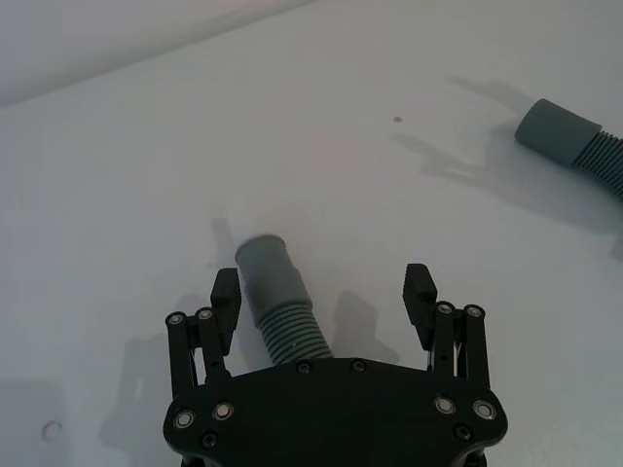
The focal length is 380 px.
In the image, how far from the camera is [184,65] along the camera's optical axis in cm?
27.1

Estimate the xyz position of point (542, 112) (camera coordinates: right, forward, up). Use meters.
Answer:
(0.142, 0.232, 0.075)

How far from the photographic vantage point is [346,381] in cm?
10.0

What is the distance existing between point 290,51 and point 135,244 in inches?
6.93

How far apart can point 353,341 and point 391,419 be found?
0.07 meters

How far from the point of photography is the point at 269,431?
8.8 centimetres

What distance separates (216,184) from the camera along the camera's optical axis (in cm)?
20.5

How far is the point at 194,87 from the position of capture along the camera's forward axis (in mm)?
252

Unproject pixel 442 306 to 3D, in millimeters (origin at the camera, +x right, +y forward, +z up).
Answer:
(48, 140, -26)

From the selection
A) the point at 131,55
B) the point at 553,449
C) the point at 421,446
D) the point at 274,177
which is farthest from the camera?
the point at 131,55

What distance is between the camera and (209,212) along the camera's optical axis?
0.652 feet

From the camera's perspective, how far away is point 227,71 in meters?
0.26

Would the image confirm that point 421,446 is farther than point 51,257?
No

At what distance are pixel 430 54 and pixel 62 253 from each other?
27.9cm

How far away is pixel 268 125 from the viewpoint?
0.22 metres

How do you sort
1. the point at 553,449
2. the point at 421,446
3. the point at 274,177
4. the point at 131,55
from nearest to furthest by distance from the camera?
1. the point at 421,446
2. the point at 553,449
3. the point at 274,177
4. the point at 131,55

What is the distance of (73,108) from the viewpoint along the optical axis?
0.25 meters

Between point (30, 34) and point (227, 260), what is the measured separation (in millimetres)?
225

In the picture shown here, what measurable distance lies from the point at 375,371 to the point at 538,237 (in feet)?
0.48

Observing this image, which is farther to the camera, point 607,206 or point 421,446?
point 607,206

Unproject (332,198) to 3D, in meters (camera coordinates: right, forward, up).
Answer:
(0.011, 0.195, 0.018)

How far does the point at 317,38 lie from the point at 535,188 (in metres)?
0.18

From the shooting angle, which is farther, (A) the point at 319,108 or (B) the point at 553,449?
(A) the point at 319,108
